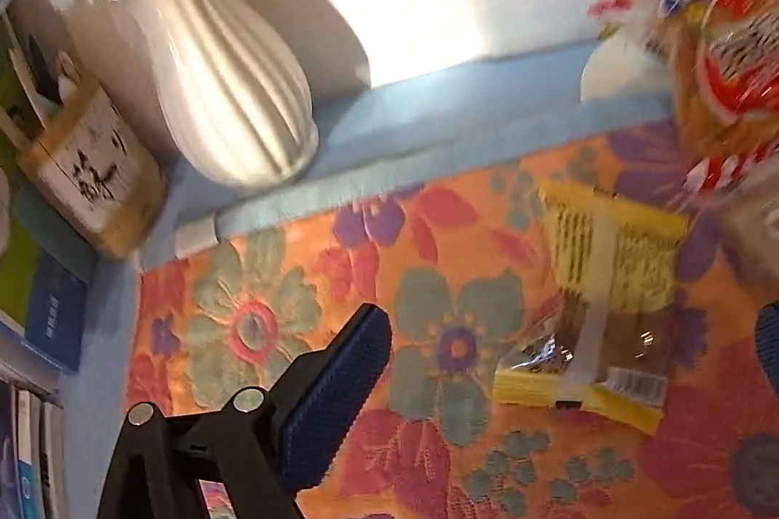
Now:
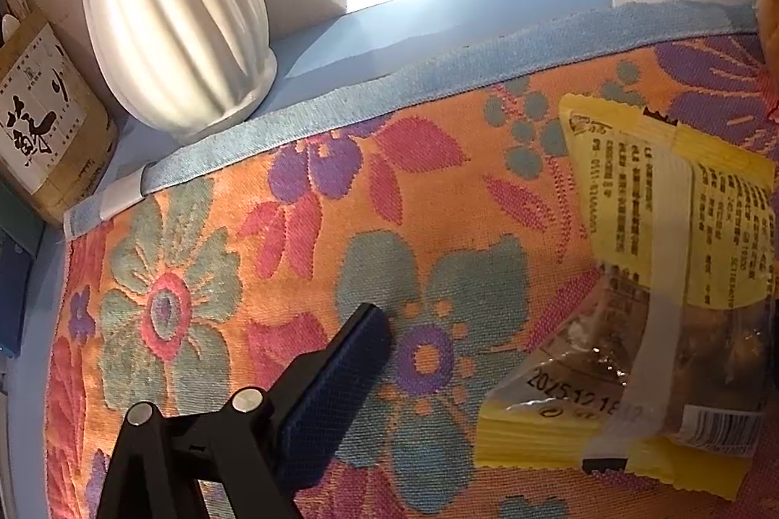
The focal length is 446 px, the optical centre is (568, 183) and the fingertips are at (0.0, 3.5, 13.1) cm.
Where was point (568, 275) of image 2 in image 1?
[547, 294]
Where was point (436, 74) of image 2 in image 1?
[454, 156]
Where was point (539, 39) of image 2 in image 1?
[525, 129]
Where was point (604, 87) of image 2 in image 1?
[570, 167]
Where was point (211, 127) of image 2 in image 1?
[270, 184]
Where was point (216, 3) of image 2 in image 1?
[276, 92]
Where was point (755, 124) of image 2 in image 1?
[675, 189]
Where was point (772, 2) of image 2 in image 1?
[683, 107]
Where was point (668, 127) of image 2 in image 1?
[607, 200]
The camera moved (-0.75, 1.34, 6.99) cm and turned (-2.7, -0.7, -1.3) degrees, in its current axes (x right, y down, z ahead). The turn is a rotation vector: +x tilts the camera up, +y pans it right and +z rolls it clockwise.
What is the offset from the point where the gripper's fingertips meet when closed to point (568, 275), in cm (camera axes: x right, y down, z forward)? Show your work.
Match in image 1: (547, 294)
Lens distortion: small
Corrected for the turn = (547, 294) rotated by (2.7, 0.7, 1.3) degrees = (550, 271)
Shift in x = 550 - 568 = -18 px
Pixels from centre = 550 - 568 = -18 px
Depth = (focal length * move right - pixels from centre * move ahead) / shift = (446 * (-0.75) - (-18) * 6.99) / (-18) = (-334.5 - (-125.82)) / (-18) = -208.68 / (-18) = 11.6 cm
Right of the camera = (x - centre x) * depth / focal length = (568 - 568) * 11.6 / 446 = 0.0 cm
Down from the camera = (y - centre y) * depth / focal length = (275 - 183) * 11.6 / 446 = 2.4 cm
From the fingertips = (right, down, depth) - fingertips = (0.0, 2.4, 11.6) - (0.0, 3.5, 13.1) = (0.0, -1.1, -1.5) cm
If I closed now, would that point be between the fingertips? maybe
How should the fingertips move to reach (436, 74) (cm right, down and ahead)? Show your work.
Match in image 1: (454, 156)
Lens distortion: too large to triangulate
Estimated depth: about 15.5 cm
Right of the camera: about -4.8 cm
Down from the camera: about -4.0 cm
From the fingertips = (right, down, depth) - fingertips = (-4.8, -4.0, 15.5) - (0.0, 3.5, 13.1) = (-4.8, -7.5, 2.4) cm
If I closed now, would that point be between the fingertips? no
